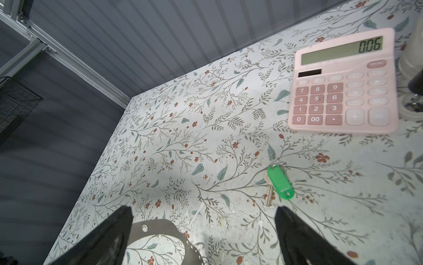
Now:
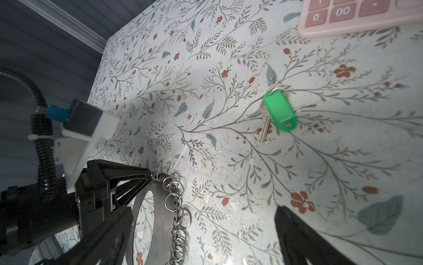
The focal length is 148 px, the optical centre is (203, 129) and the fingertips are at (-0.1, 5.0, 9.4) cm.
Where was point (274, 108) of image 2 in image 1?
[275, 179]
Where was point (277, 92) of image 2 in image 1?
[277, 166]
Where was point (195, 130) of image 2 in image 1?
[211, 189]
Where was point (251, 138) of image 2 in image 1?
[259, 202]
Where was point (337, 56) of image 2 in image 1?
[316, 146]
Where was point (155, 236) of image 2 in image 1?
out of view
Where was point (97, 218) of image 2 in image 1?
out of view
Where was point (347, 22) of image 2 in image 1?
[319, 126]
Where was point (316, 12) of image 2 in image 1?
[298, 116]
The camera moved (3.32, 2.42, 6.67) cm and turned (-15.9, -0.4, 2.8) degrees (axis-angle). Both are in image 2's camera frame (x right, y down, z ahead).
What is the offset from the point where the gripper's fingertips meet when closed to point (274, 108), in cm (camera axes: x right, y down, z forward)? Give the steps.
Same point in image 1: (275, 179)
Lens distortion: small, but non-square pixels can throw off triangulation
Estimated depth ≈ 16.6 cm
Right of the camera ≈ 7.9 cm
Down from the camera ≈ -2.2 cm
Offset = (right, down, depth) − fingertips = (7.9, -2.2, 16.6) − (-0.1, 5.0, 9.4) = (8.0, -7.2, 7.2) cm
Between the fingers? no
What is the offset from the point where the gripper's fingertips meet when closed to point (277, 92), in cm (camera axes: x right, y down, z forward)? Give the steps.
Same point in image 1: (277, 166)
Lens distortion: small, but non-square pixels can throw off triangulation
Estimated depth ≈ 17.0 cm
Right of the camera ≈ 8.5 cm
Down from the camera ≈ -4.0 cm
Offset = (right, down, depth) − fingertips = (8.5, -4.0, 17.0) − (-0.1, 5.0, 9.4) = (8.6, -9.0, 7.6) cm
Between the fingers? no
